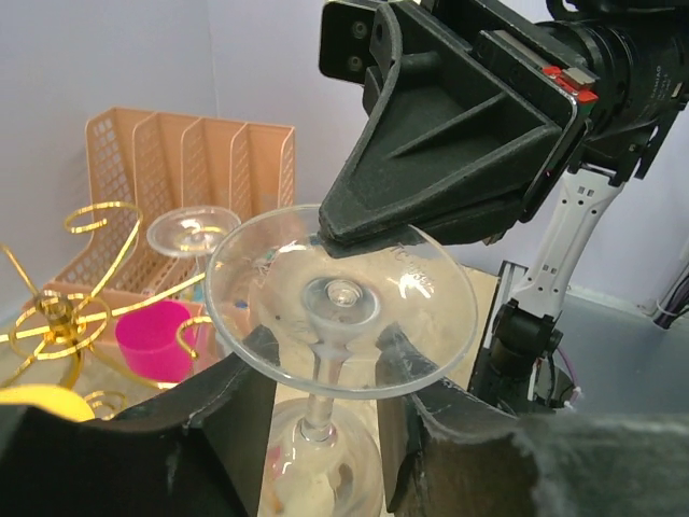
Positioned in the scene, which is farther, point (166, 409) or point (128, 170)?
point (128, 170)

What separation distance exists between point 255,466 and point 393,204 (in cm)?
7.9

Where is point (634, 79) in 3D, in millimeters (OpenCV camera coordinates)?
(125, -81, 182)

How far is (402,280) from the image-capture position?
115 millimetres

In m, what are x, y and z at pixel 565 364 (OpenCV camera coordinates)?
(0.357, 0.169, 0.688)

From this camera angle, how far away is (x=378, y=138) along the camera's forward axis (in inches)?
5.49

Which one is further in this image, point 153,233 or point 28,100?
point 28,100

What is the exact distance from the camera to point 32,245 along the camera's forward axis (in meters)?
0.70

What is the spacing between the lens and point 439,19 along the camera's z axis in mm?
174

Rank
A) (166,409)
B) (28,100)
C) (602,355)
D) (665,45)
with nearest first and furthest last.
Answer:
(166,409) < (665,45) < (28,100) < (602,355)

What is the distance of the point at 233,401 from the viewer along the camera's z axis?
0.275ft

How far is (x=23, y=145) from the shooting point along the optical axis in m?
0.64

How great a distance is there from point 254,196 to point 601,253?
26.54 inches

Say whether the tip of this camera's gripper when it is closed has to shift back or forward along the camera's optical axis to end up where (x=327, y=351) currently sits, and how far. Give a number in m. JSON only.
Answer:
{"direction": "back", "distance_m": 0.053}

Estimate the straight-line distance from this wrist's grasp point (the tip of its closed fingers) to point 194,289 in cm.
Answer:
62.6

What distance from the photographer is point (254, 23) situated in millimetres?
859

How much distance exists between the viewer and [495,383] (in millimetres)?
631

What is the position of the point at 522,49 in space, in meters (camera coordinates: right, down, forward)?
(0.061, -0.075, 0.146)

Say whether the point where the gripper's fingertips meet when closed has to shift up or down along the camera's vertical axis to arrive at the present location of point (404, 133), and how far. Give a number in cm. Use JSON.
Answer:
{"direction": "up", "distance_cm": 6.9}

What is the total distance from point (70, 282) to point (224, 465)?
0.72 meters

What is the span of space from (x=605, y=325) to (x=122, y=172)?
94.3cm

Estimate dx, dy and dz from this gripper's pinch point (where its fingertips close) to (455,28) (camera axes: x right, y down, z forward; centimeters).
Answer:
(5.2, -12.2, 2.4)

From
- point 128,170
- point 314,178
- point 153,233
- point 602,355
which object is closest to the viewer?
point 153,233

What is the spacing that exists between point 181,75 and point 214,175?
0.920 ft

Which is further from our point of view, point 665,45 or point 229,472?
point 665,45

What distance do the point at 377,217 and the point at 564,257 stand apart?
0.48 metres

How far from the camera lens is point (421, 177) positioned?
5.14 inches
